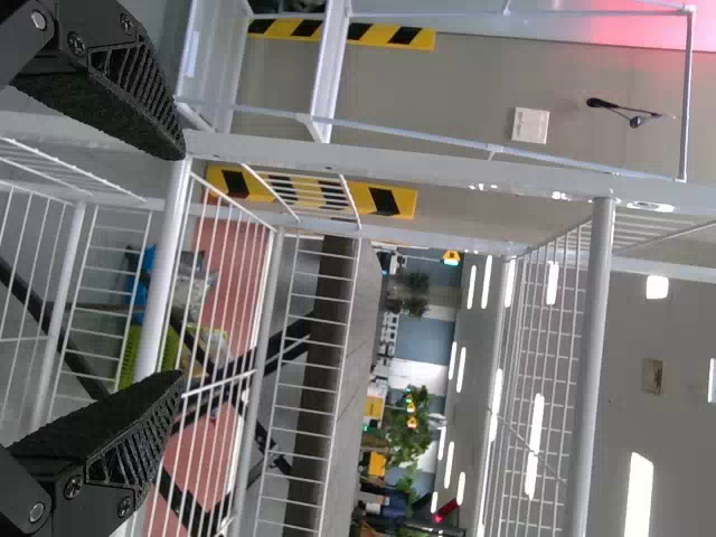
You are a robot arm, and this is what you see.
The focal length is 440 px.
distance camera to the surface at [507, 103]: 1.56 m
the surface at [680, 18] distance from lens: 1.53 m
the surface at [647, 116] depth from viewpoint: 1.49 m
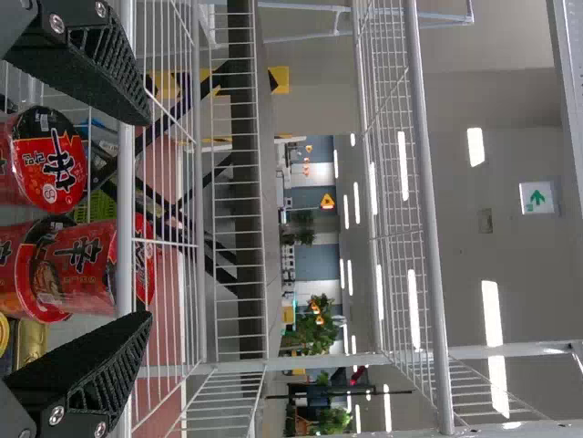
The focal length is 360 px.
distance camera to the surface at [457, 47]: 1.65 m
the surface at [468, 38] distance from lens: 1.65 m
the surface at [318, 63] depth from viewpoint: 1.66 m
